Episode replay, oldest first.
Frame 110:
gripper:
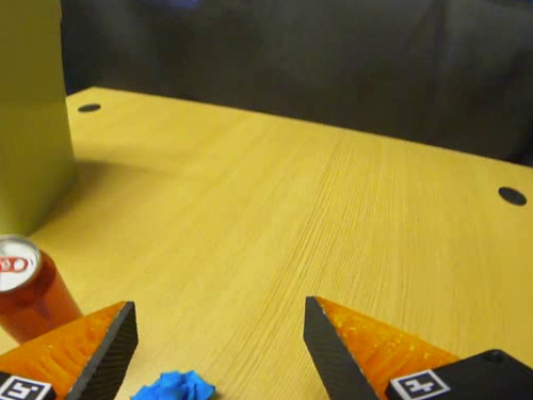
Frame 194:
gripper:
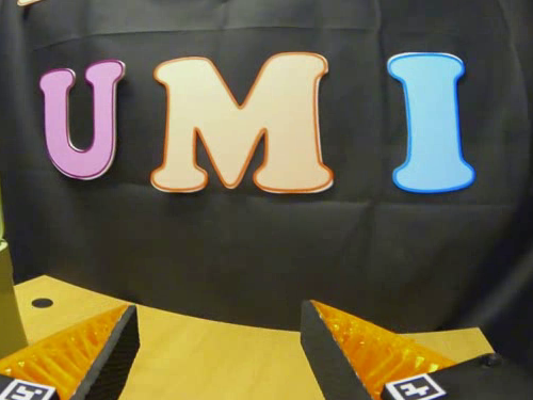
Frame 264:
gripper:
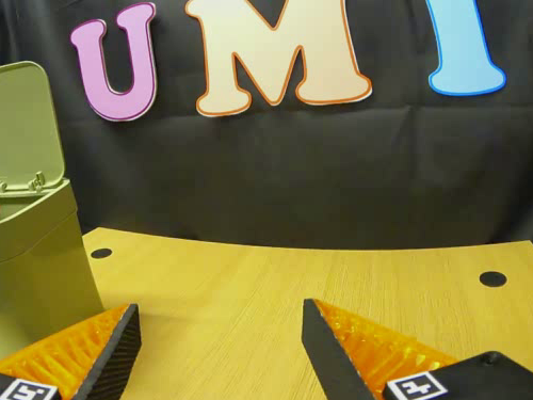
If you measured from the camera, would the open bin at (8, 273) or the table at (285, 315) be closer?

The open bin.

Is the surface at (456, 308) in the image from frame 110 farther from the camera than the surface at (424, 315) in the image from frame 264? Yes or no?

No.

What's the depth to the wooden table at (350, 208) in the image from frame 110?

42 cm.

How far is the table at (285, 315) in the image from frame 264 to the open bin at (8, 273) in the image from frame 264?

39 cm.

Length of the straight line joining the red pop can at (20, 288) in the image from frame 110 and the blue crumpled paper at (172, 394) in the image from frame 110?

13 cm.

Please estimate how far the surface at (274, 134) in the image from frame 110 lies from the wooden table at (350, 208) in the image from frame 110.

23 cm.

